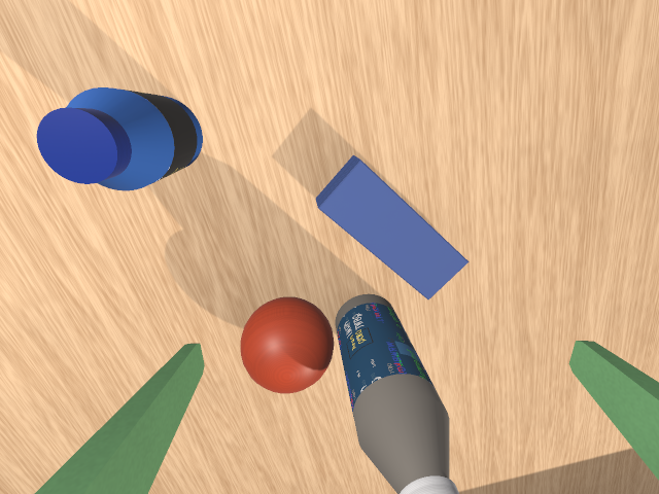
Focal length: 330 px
Depth of the ball near [286, 345] from the viewer?

Roughly 22.5 cm.

Has the bottle near [393, 398] got more than 40 cm of space between it and the camera?

No.

Please give distance of the ball near [286, 345] from the block near [389, 227].

Roughly 10.9 cm.

The spot at [333, 66] and the spot at [473, 319]: which of them is farther from the lens?

The spot at [473, 319].

depth from camera for the block near [389, 227]

Roughly 23.8 cm.

Kindly provide the distance between the bottle near [393, 398] and the spot at [195, 118].

Roughly 21.6 cm.

Verify: the spot at [458, 48] has smaller depth from the camera than the spot at [63, 320].

Yes.

Say the depth of the spot at [494, 12].

Roughly 22.3 cm.

